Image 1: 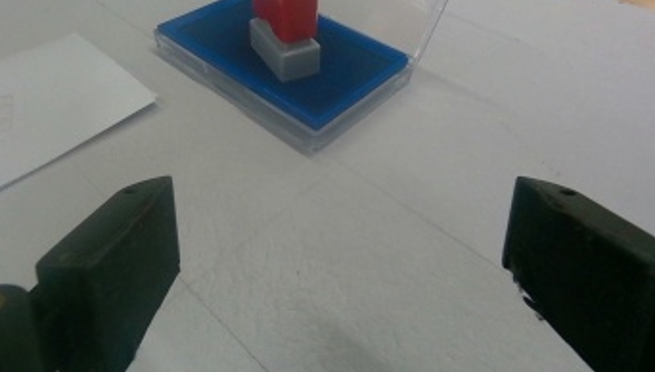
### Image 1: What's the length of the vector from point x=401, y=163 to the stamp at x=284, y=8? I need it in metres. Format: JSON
{"result_m": 0.098}

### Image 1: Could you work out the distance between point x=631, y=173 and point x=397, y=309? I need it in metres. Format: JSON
{"result_m": 0.149}

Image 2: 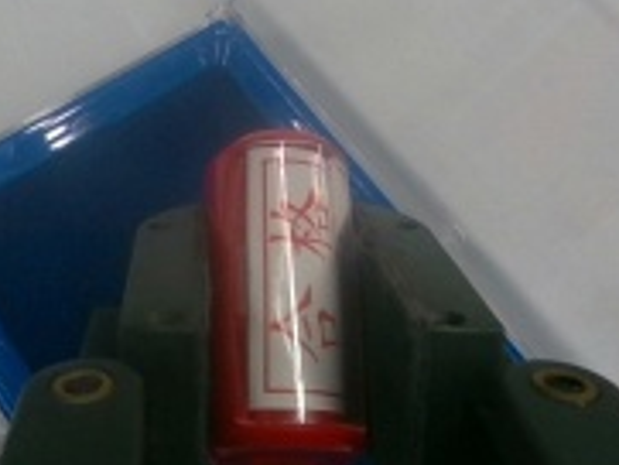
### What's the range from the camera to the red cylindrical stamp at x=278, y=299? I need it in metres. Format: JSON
{"result_m": 0.091}

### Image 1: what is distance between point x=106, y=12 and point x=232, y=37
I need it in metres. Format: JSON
{"result_m": 0.115}

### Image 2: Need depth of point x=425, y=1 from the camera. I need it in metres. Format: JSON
{"result_m": 0.192}

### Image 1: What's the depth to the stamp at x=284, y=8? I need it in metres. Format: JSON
{"result_m": 0.206}

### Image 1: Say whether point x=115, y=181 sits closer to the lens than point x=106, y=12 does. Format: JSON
{"result": true}

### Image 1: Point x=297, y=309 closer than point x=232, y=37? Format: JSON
{"result": true}

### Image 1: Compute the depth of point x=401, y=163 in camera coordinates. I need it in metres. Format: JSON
{"result_m": 0.210}

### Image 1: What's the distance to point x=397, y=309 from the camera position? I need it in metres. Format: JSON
{"result_m": 0.161}

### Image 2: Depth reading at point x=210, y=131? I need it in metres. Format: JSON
{"result_m": 0.148}

